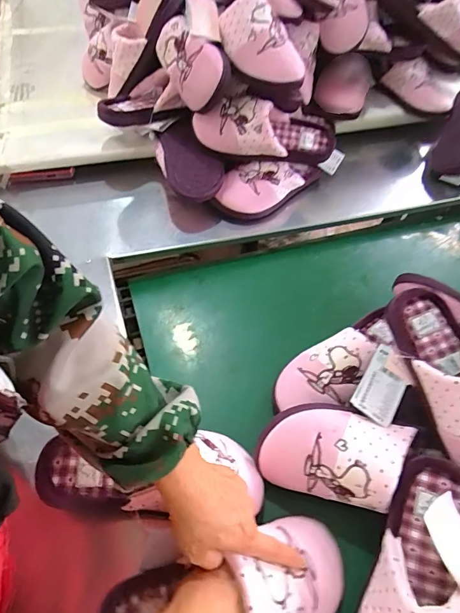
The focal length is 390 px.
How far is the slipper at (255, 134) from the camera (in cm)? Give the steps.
Edge pixels: (192, 121), (335, 136)
True size across the view ≈ 24.5 cm
Size in the image = √((335 - 192)² + (136 - 121)²) = 144 px
Depth = focal length × true size / size in the image = 390 × 24.5 / 144 = 66.4 cm
